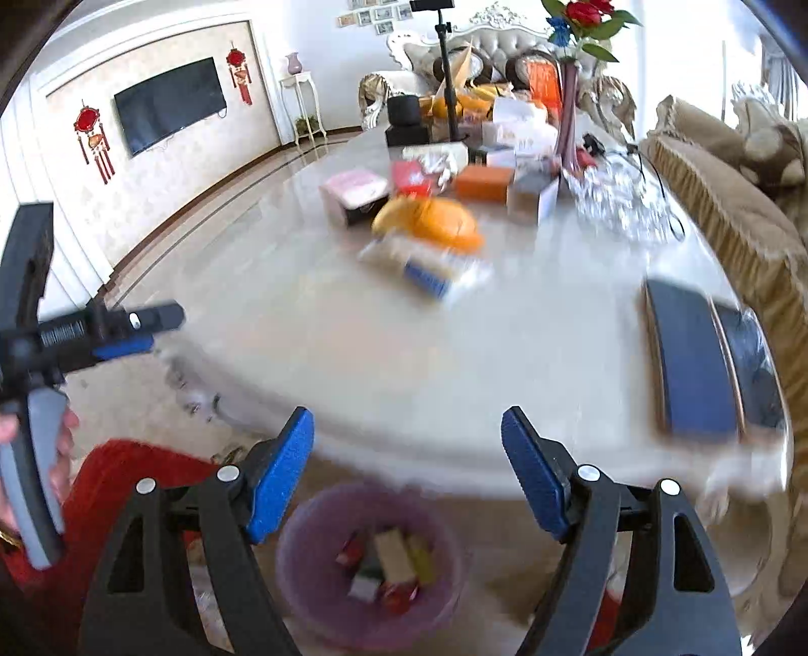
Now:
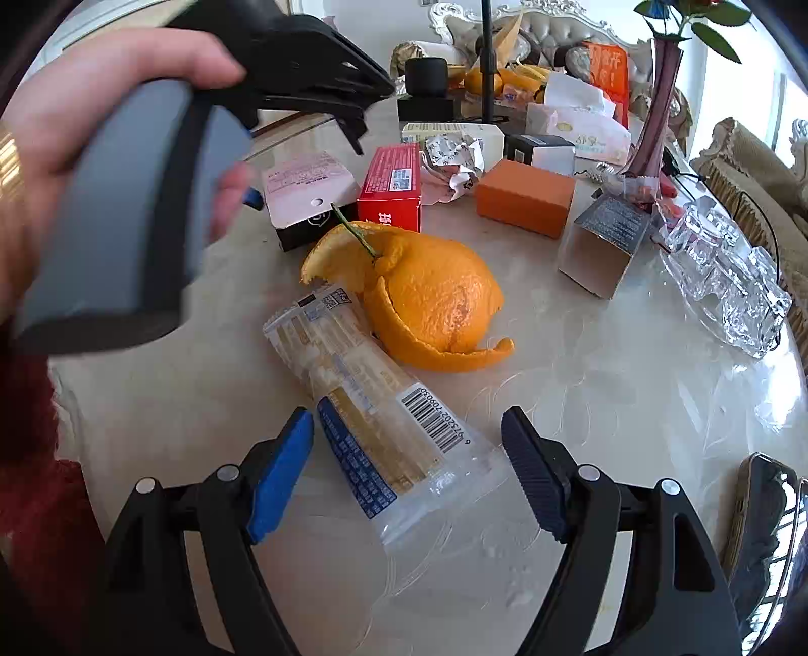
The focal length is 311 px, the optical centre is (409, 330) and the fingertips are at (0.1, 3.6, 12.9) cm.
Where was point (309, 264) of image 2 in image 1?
[376, 221]
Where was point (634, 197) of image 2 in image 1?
[548, 169]
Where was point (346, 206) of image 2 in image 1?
[386, 195]
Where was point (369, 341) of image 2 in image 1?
[421, 242]
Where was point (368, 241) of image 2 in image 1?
[410, 203]
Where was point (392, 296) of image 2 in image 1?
[428, 220]
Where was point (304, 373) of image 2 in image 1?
[393, 261]
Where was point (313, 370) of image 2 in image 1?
[399, 257]
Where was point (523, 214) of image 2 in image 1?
[485, 192]
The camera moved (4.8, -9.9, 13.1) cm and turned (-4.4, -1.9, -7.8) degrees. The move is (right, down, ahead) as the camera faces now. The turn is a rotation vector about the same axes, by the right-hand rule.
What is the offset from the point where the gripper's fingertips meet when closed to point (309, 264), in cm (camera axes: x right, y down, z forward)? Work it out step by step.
Match in image 1: (376, 221)
Lens distortion: small
Corrected for the turn = (376, 221) rotated by (4.4, 1.9, 7.8) degrees = (403, 191)
Parallax in x = 403 - 309 = 94 px
Pixels from centre = 403 - 409 = -6 px
Depth = (focal length × move right - pixels from centre × move ahead) / parallax = (311 × 4.8 - (-6) × 13.1) / 94 = (1492.8 - (-78.6)) / 94 = 1571.4 / 94 = 16.7 cm
Right of the camera ≈ -5.7 cm
Down from the camera ≈ -3.8 cm
Offset = (right, down, depth) - fingertips = (-5.7, -3.8, 16.7) - (0.1, 3.6, 12.9) = (-5.8, -7.4, 3.8) cm
Between the fingers? no
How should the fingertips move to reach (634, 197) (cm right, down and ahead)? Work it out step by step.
Match in image 1: (548, 169)
Lens distortion: too large to triangulate
Depth by eye ≈ 16.7 cm
Right of the camera ≈ 16.4 cm
Down from the camera ≈ -9.8 cm
Offset = (right, down, depth) - fingertips = (16.4, -9.8, 16.7) - (0.1, 3.6, 12.9) = (16.3, -13.4, 3.8) cm
Between the fingers? no
